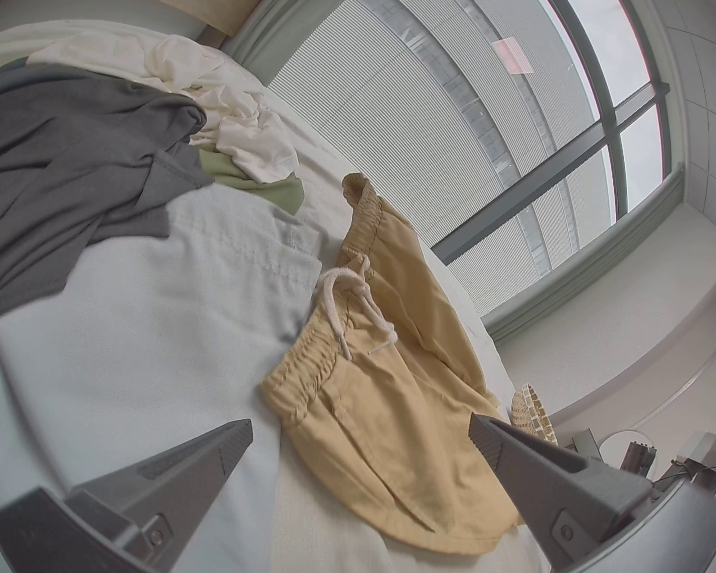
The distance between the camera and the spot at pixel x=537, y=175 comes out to 1.138 m.
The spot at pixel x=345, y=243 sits 0.236 m from the camera.
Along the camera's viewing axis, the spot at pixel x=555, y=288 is 1.459 m out.
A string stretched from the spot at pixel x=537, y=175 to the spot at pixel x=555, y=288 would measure 0.868 m.
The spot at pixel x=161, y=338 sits 0.072 m from the camera.
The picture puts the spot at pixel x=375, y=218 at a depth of 0.249 m.
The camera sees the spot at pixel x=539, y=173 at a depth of 1.130 m.
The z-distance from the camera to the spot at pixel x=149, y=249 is 0.084 m.
